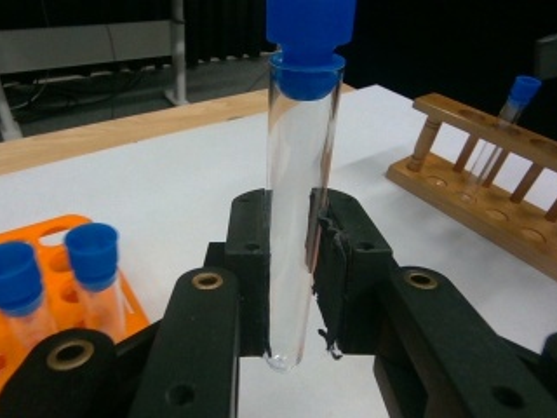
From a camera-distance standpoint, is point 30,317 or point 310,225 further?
point 30,317

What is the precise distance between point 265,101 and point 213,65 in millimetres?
1975

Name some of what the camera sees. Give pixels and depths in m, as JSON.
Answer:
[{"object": "wooden rack", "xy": [516, 194], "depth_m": 0.362}, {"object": "blue-capped test tube", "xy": [301, 199], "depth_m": 0.073}]

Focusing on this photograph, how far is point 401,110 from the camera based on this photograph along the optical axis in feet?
1.771

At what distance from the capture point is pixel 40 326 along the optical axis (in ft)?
0.383

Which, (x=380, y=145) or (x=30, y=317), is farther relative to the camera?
(x=380, y=145)

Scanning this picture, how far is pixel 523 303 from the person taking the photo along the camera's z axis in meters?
0.284

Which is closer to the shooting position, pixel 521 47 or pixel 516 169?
pixel 516 169

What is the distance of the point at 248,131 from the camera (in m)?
0.434

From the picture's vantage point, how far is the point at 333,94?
64mm

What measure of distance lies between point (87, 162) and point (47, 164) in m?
0.057

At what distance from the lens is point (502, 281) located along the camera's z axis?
299mm

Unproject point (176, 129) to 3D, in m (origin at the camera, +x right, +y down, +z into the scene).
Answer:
(-0.126, -0.097, 0.458)

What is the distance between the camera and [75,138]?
41.0cm

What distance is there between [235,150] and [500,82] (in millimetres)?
841

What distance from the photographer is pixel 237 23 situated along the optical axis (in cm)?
230.0

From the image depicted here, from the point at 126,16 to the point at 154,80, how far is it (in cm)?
33.7

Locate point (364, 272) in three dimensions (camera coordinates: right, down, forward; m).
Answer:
(0.017, 0.012, 0.075)
